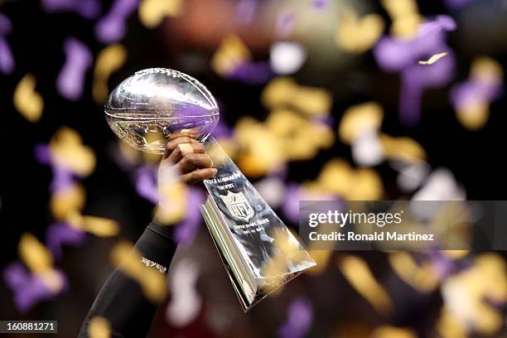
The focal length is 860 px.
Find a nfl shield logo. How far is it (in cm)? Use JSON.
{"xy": [238, 205], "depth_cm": 187.2}
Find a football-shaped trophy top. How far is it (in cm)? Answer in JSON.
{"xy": [160, 108], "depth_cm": 181.2}
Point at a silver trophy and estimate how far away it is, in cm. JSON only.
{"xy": [227, 190], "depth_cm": 187.0}
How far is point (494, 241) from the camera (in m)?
2.117
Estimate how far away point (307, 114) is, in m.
2.115
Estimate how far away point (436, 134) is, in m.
2.095
